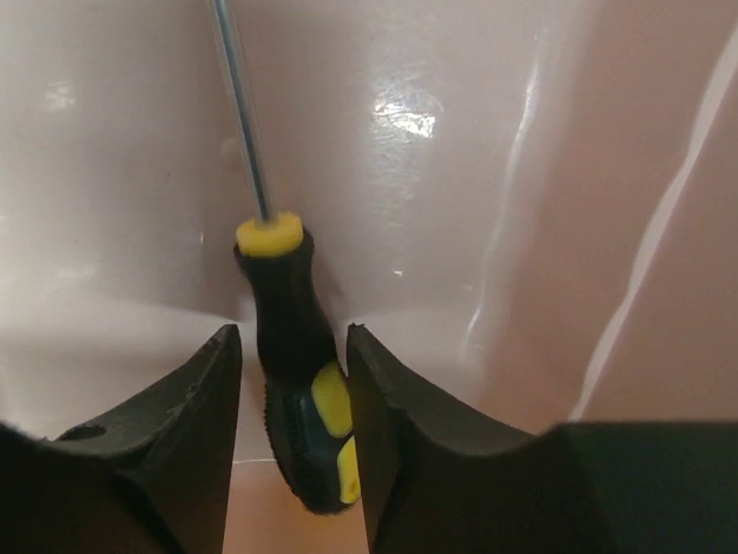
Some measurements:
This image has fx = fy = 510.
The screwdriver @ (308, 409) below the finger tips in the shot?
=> Yes.
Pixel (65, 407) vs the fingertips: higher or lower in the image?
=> Lower.
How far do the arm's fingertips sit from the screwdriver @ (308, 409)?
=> 22 millimeters.
